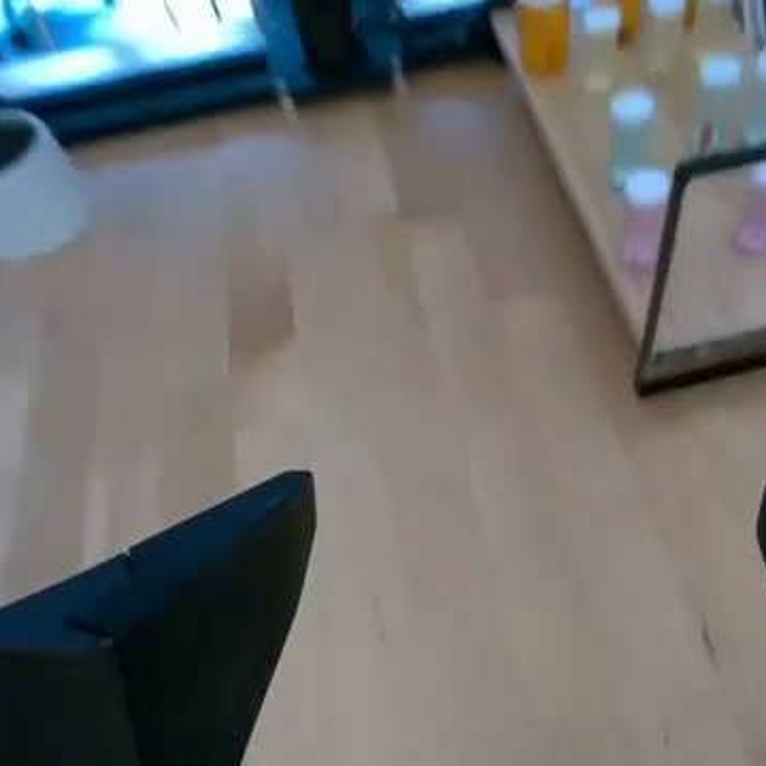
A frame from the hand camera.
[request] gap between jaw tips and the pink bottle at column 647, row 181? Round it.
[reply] Something like 33 cm.
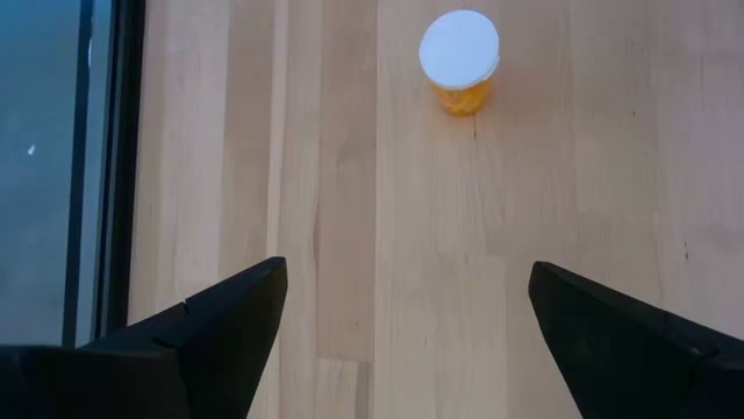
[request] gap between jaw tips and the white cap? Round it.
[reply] Something like 16 cm.
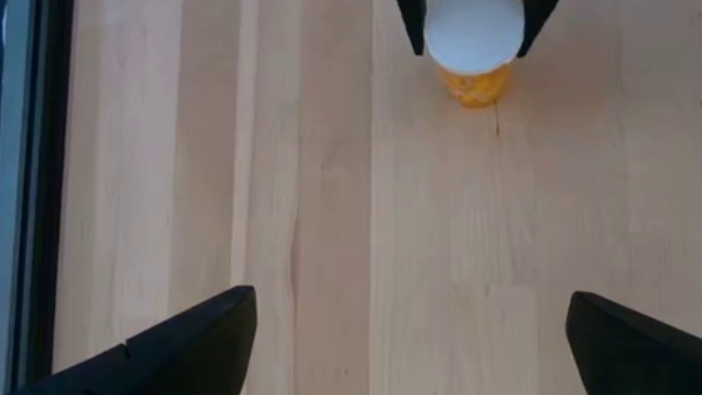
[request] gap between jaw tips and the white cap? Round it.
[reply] Something like 16 cm.
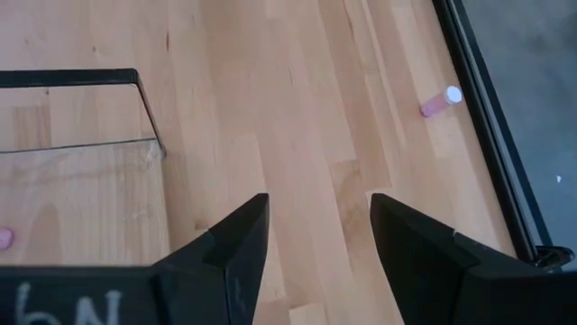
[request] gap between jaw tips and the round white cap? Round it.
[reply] Something like 41 cm.
